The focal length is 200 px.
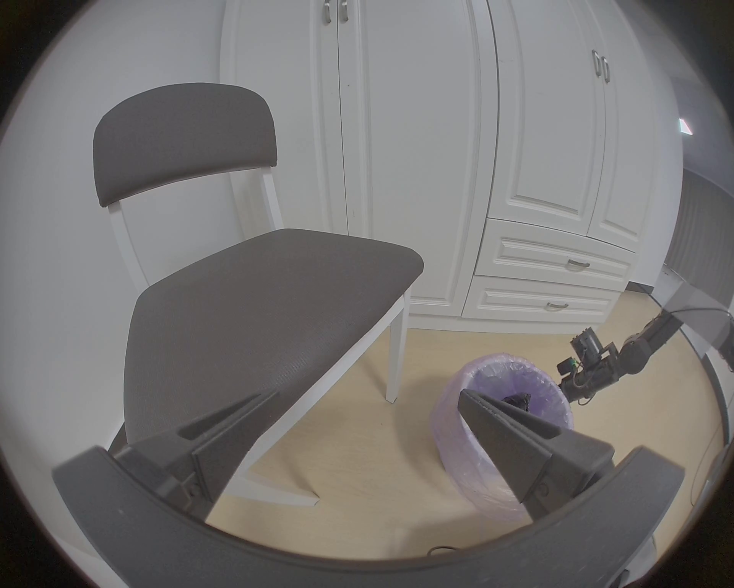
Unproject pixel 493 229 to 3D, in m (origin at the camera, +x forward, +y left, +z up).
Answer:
(0.495, -0.365, 0.185)

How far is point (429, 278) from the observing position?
0.625 m

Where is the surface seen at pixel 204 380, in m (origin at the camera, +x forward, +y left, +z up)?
(0.110, 0.116, -0.062)

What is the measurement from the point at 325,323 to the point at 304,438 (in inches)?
18.23

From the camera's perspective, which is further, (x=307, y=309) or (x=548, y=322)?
(x=548, y=322)

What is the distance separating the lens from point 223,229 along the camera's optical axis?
2.366 feet

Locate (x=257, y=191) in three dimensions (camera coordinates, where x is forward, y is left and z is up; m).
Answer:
(0.542, 0.350, 0.330)

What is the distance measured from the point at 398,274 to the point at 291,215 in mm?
494

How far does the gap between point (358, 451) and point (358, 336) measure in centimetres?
42.3

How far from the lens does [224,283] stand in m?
0.224

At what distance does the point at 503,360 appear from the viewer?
33.5 cm

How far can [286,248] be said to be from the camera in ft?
1.032

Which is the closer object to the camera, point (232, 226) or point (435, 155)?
point (435, 155)

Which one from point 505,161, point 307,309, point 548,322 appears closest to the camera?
point 307,309

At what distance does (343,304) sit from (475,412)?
139 millimetres

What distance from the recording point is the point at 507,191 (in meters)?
0.429

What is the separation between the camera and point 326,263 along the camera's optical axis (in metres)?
0.261

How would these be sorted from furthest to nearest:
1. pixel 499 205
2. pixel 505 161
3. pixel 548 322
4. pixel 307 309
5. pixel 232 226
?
1. pixel 232 226
2. pixel 548 322
3. pixel 499 205
4. pixel 505 161
5. pixel 307 309

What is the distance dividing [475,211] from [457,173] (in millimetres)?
113

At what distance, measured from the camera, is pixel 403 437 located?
433 millimetres

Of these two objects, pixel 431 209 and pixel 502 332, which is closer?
pixel 431 209

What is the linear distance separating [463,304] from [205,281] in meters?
0.716

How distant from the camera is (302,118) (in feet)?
1.336
